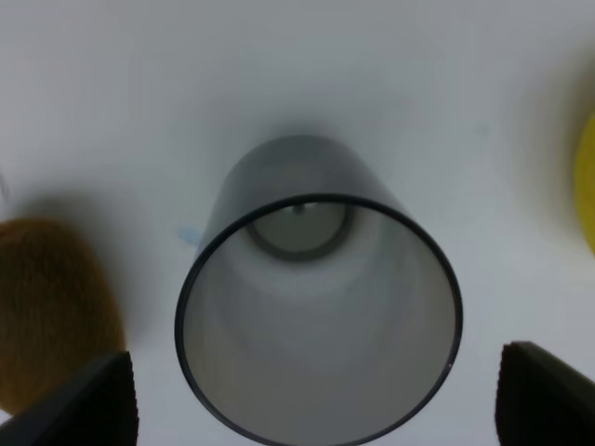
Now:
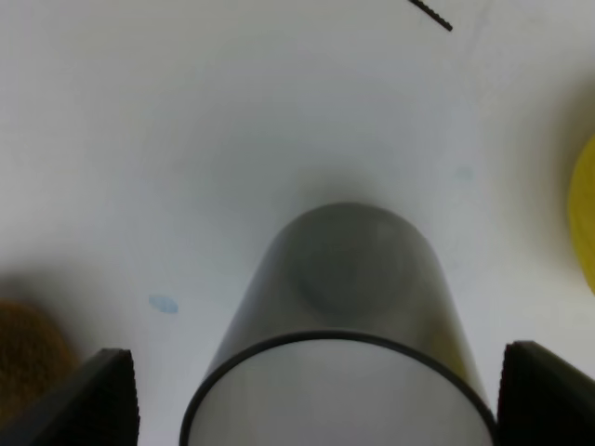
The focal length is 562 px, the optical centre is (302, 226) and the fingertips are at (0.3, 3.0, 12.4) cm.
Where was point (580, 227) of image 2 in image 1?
[585, 191]
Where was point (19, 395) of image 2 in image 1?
[58, 300]
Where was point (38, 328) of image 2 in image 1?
[75, 244]
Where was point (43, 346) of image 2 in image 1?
[80, 260]
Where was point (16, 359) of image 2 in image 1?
[56, 268]
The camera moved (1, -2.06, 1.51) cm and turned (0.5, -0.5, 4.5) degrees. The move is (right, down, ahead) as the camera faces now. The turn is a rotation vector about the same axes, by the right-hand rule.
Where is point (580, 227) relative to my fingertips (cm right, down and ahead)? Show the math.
Same point in image 1: (585, 191)
Lens distortion: small
With the camera's turn undone = (585, 191) rotated by (-0.5, 0.5, -4.5) degrees = (588, 173)
Disparity in y = 173 - 227 = -54 px
Pixels from centre = 173 - 226 = -53 px
Depth = (focal length * move down - pixels from centre * move ahead) / disparity = (562 * (-2.06) - (-53) * 1.51) / (-54) = (-1157.72 - (-80.03)) / (-54) = -1077.69 / (-54) = 20.0 cm
Right of the camera = (x - centre x) * depth / focal length = (580 - 302) * 20.0 / 562 = 9.9 cm
Down from the camera = (y - centre y) * depth / focal length = (227 - 226) * 20.0 / 562 = 0.0 cm
Offset = (right, down, depth) - fingertips = (9.9, 0.0, 20.0) - (0.3, 3.0, 12.4) = (9.6, -3.0, 7.6) cm
Between the fingers? no
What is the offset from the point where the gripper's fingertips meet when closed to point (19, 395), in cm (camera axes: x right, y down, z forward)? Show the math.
Same point in image 1: (58, 300)
Lens distortion: small
With the camera's turn undone = (58, 300) rotated by (-0.5, 0.5, -4.5) degrees = (70, 323)
Disparity in y = 323 - 395 = -72 px
Pixels from centre = 323 - 226 = 97 px
Depth = (focal length * move down - pixels from centre * move ahead) / disparity = (562 * (-2.06) - 97 * 1.51) / (-72) = (-1157.72 - 146.47) / (-72) = -1304.19 / (-72) = 18.1 cm
Right of the camera ≈ -9.0 cm
Down from the camera ≈ 5.4 cm
Offset = (right, down, depth) - fingertips = (-9.0, 5.4, 18.1) - (0.3, 3.0, 12.4) = (-9.3, 2.4, 5.7) cm
Between the fingers? no
